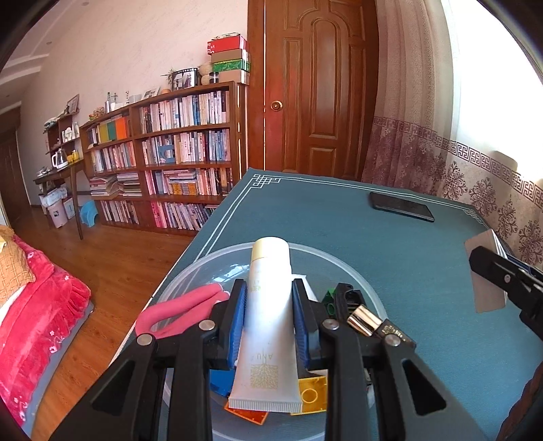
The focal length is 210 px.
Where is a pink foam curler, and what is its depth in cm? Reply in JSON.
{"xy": [197, 304], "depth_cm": 18.5}
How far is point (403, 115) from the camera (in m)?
0.634
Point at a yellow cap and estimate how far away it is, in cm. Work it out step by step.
Pixel: (266, 247)
Opposite edges: (252, 248), (289, 251)
Apparent size = sqrt((289 - 252)**2 + (251 - 248)**2) = 37 px
True size ~ 2.2 cm
Distance = focal length * true size / apparent size = 210 * 2.2 / 37 = 12.5 cm
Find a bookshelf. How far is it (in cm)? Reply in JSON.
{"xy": [142, 204], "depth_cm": 152.4}
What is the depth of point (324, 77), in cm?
99.3
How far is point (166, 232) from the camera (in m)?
1.597
